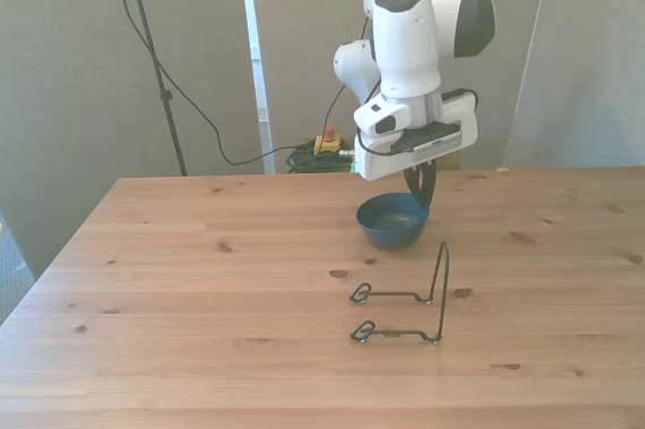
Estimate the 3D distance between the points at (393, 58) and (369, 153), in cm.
13.9
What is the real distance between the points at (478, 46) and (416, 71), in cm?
12.2
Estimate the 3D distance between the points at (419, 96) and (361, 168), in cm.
13.7
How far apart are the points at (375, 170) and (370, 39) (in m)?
0.192
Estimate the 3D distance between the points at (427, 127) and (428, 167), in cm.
8.4
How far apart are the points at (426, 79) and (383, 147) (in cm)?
11.8
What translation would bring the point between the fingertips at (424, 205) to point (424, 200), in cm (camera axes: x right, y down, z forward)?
-0.5, -1.0, -2.1
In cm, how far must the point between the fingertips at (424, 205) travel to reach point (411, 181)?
6.6
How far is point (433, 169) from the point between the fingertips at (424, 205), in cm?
7.7
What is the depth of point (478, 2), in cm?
61.7
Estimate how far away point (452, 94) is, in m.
0.674
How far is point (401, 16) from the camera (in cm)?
56.1
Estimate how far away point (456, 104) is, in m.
0.678
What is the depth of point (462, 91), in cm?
67.4
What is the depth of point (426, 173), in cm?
72.8
